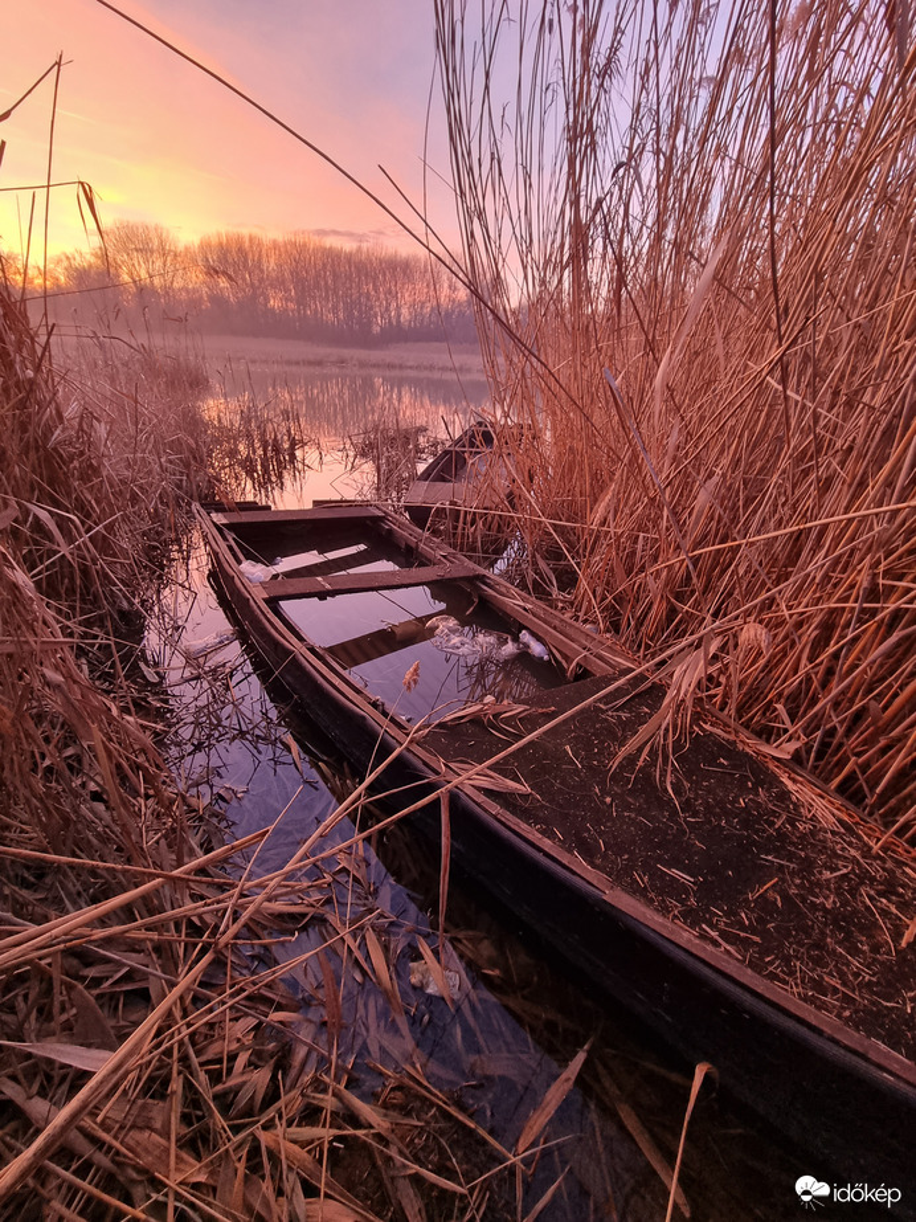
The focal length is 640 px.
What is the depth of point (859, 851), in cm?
174.2
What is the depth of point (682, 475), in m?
2.38
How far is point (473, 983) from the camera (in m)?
1.88
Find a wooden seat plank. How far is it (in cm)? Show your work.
Location: (366, 580)
Endpoints: (260, 591), (477, 569)
Size in pixels = √((477 - 260)² + (591 - 569)²) = 218 px
Physical size ≈ 101.7 cm
Distance = focal length · physical size / size in pixels = 640 · 101.7 / 218 = 298.6 cm
